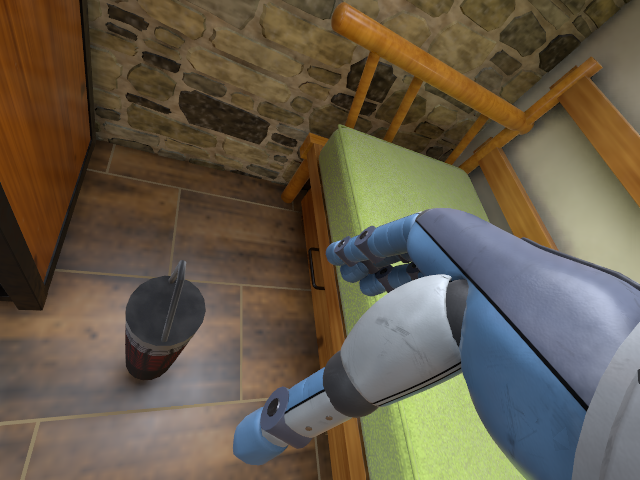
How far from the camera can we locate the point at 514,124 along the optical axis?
899 mm

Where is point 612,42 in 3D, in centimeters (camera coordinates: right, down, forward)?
(72.1, -48.7, 78.9)

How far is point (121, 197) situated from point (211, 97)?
36.8 cm

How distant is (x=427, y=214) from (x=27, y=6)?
1.930 feet

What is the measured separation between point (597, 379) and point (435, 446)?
54.0cm

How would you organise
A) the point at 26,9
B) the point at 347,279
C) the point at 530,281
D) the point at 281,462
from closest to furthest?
1. the point at 530,281
2. the point at 347,279
3. the point at 26,9
4. the point at 281,462

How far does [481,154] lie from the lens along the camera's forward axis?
3.302ft

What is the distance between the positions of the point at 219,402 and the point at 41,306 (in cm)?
42.7

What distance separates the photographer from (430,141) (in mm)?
1100

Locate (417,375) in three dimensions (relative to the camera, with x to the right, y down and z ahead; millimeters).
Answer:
(23, 33, 77)

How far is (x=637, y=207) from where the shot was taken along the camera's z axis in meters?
0.704

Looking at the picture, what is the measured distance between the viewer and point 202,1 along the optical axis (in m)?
0.666

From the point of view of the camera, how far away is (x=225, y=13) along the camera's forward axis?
0.690 metres

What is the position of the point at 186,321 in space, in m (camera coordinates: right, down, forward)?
(-0.196, 0.119, 0.469)

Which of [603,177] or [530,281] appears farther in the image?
[603,177]

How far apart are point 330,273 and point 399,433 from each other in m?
0.347

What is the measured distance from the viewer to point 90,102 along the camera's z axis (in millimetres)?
787

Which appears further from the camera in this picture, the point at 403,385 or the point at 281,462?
the point at 281,462

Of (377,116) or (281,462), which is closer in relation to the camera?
(281,462)

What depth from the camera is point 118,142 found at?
94.4 centimetres

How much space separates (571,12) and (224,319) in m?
1.156

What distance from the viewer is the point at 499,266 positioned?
7.1 centimetres

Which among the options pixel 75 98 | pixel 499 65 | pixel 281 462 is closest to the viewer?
pixel 75 98
